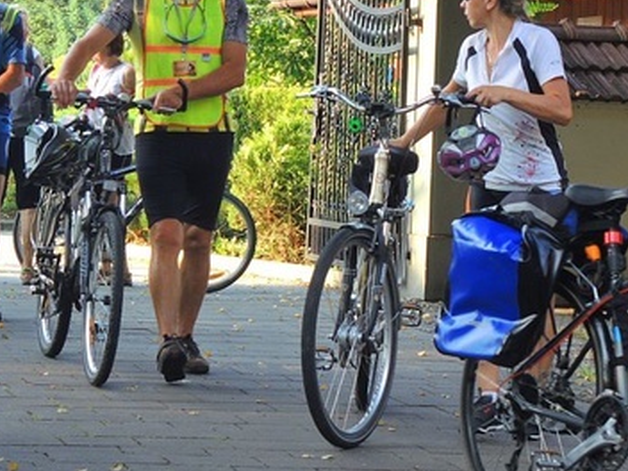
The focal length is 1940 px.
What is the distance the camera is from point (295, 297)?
1445 cm

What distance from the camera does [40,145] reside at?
10.8 metres

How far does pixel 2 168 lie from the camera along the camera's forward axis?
38.5 feet

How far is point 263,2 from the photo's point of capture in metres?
28.7

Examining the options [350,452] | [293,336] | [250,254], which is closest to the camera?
[350,452]

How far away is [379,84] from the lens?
14940mm

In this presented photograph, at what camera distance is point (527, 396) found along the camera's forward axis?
637 cm

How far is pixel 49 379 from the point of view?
929 cm

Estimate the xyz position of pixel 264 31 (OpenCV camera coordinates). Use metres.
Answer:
(-0.68, -2.85, 27.09)

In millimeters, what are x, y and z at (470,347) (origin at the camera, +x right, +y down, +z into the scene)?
(511, 365, 6328)

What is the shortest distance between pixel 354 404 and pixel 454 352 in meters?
1.57

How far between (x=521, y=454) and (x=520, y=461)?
3 cm

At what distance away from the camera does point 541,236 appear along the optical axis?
6235 millimetres

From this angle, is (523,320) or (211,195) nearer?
(523,320)

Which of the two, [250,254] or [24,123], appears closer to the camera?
[24,123]

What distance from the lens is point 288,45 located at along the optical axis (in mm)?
27185

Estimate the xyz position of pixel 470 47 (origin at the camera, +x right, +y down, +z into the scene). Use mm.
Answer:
(614, -740, 7611)

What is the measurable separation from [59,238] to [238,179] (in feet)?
30.2

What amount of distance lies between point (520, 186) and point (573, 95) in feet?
23.6

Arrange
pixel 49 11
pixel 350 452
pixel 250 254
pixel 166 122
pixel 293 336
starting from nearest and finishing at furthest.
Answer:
pixel 350 452
pixel 166 122
pixel 293 336
pixel 250 254
pixel 49 11

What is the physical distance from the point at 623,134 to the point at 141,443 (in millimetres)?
8389

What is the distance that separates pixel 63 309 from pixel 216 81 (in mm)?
1574

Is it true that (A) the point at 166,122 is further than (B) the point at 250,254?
No
